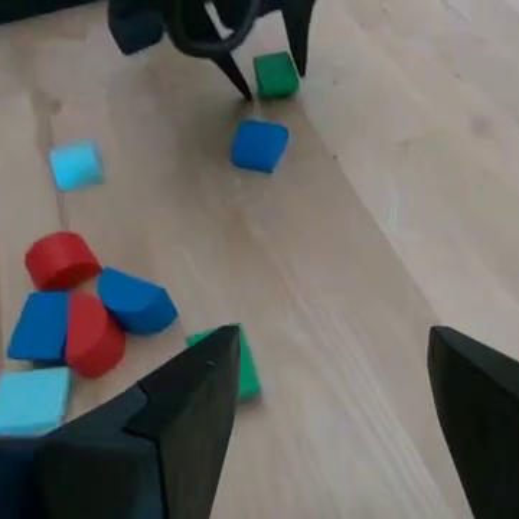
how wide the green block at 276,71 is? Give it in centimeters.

3.0 cm

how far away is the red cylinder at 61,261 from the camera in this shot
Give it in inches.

10.7 in

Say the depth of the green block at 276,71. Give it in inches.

14.2 in

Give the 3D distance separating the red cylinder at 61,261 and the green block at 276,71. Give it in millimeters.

210 mm

